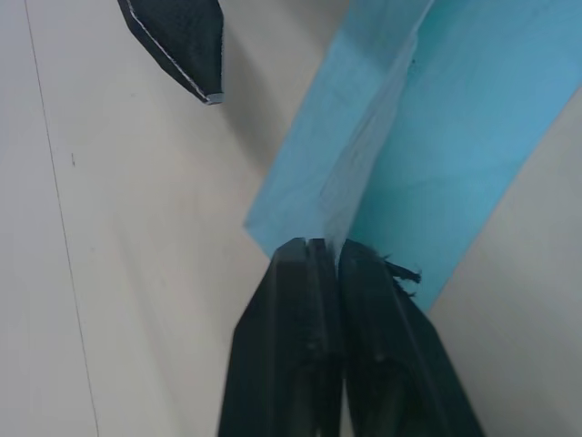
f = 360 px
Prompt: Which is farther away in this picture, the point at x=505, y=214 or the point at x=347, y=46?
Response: The point at x=347, y=46 is further.

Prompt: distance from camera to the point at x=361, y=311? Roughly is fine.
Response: Depth: 6 cm.

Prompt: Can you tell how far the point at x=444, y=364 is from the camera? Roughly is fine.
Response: 6 cm or so.

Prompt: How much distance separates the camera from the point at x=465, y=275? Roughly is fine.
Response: Roughly 9 cm.

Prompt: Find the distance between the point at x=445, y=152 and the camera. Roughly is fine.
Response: I'd say 9 cm.

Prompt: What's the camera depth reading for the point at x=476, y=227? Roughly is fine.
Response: It's roughly 9 cm from the lens.

